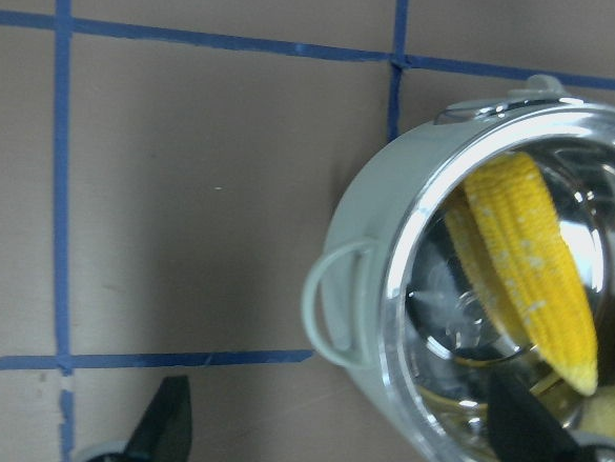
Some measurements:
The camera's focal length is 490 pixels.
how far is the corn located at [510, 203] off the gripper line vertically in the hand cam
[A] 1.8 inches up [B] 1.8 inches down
[A]

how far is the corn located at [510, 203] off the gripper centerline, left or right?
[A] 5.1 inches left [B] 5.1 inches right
[B]

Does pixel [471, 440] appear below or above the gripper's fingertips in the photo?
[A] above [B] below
[B]

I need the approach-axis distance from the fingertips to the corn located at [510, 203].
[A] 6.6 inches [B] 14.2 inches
[A]

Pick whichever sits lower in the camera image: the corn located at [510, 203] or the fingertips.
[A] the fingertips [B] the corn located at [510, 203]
[A]

